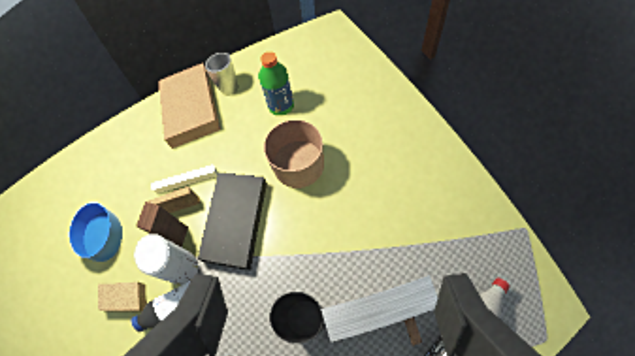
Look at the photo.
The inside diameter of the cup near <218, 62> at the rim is 0.05 m.
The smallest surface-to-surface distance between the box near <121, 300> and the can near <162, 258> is 0.06 m.
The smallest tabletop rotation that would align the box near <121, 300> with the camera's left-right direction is 10°.
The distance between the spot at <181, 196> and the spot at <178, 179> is 0.06 m.
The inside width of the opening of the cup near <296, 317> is 0.07 m.
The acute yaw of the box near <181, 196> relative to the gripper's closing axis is 19°.
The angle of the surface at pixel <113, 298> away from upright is 90°.
